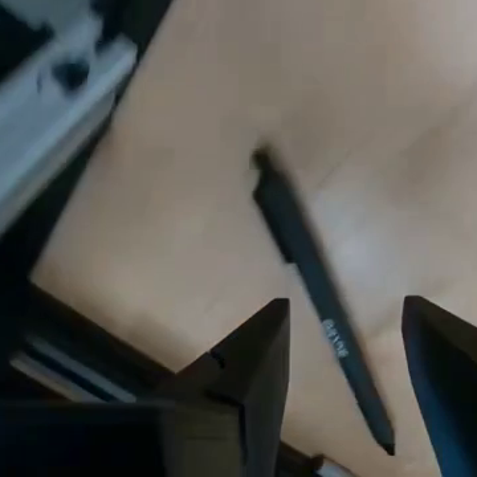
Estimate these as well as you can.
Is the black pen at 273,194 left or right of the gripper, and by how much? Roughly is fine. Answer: 2cm to the left
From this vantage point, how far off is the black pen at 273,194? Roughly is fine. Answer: 15cm
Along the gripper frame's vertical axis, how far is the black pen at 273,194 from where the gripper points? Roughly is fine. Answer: 2cm up
